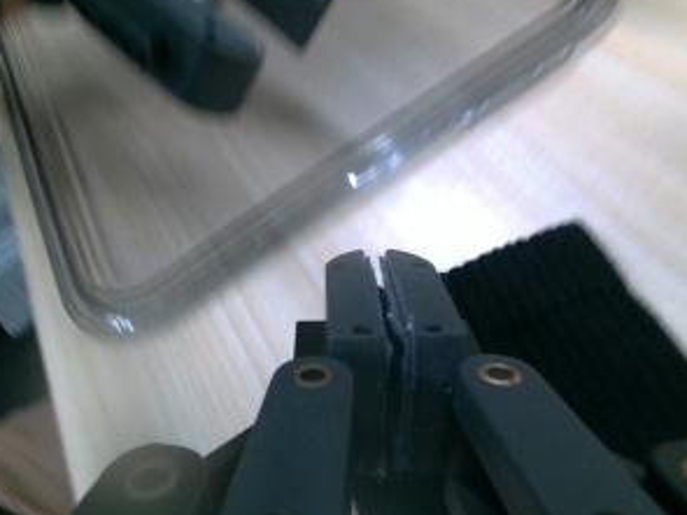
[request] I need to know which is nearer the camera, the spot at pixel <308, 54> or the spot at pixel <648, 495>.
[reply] The spot at pixel <648, 495>
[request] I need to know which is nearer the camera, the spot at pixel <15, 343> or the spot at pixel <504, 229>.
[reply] The spot at pixel <504, 229>
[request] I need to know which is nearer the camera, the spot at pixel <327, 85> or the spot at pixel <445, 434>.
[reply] The spot at pixel <445, 434>
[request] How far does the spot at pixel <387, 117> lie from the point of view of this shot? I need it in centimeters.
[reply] About 16.1 cm
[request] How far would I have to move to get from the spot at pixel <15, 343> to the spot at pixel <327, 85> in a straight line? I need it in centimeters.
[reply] About 33.0 cm
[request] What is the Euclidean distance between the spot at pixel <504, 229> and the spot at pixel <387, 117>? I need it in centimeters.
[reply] About 5.5 cm
